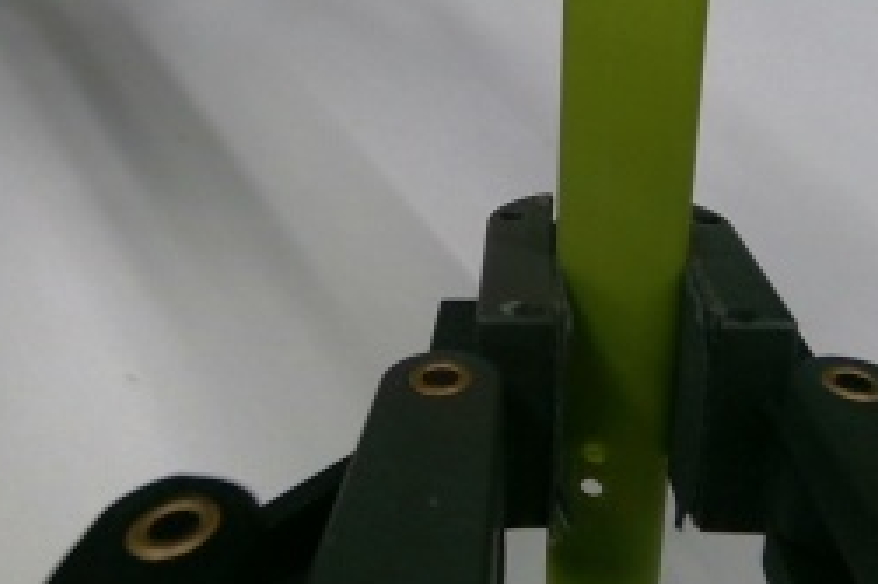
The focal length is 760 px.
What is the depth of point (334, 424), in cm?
16.9
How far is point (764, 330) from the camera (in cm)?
7.2
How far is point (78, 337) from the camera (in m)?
0.175
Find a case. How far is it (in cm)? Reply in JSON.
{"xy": [634, 134], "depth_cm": 7.9}
